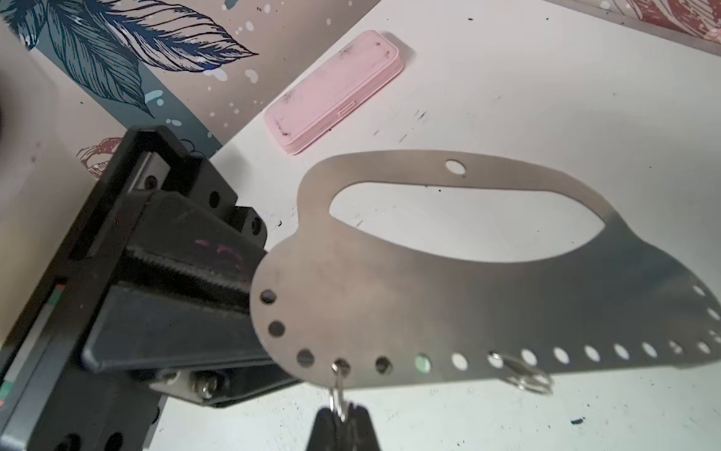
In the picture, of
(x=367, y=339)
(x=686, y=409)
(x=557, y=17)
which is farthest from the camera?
(x=557, y=17)

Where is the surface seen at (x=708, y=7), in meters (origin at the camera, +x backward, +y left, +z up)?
(-0.434, -0.360, 0.212)

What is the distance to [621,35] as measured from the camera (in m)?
0.469

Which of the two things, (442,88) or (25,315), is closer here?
(25,315)

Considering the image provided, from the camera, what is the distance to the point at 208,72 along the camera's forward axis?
2.094ft

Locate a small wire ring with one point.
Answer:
[338,389]

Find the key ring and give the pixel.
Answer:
(527, 375)

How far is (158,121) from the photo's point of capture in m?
0.637

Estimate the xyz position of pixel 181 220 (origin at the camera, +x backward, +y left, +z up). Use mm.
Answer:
(-126, 55, 2)

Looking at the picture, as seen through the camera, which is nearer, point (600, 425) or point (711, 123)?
point (600, 425)

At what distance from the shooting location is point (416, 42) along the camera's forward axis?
1.926 ft

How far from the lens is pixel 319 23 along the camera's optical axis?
70.1cm

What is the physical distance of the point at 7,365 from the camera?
0.108 metres

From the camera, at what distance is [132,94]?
0.592 m

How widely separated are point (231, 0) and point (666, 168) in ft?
1.908

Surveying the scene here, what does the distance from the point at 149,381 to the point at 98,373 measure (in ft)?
0.054

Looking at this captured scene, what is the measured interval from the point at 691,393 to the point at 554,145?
0.226m

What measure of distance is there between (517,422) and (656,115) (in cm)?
30.3

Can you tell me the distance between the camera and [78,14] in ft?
1.643
